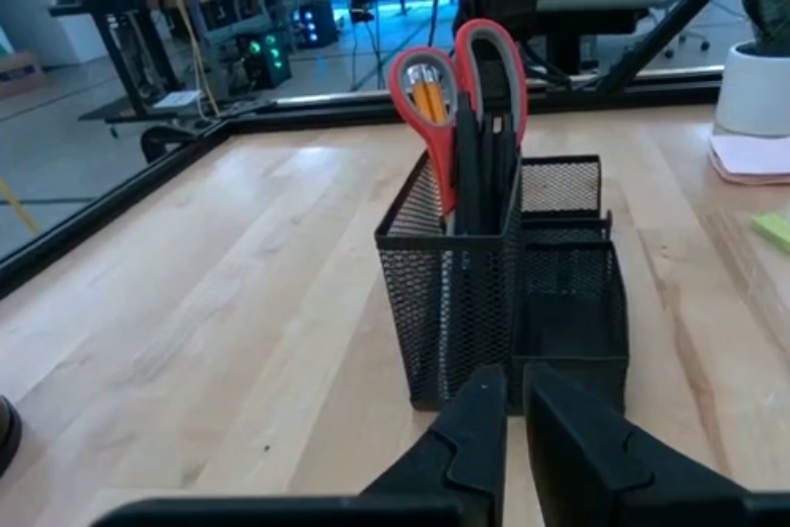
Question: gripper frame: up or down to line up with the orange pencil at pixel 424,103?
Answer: up

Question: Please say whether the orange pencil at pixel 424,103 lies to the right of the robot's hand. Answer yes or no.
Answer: no

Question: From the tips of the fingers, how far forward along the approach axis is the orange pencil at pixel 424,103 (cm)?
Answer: 19.1 centimeters

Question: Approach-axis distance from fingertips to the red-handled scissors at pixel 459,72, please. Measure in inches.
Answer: 7.1 inches

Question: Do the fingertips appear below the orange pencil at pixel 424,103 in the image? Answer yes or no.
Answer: yes

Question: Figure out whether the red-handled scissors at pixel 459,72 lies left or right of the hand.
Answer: left

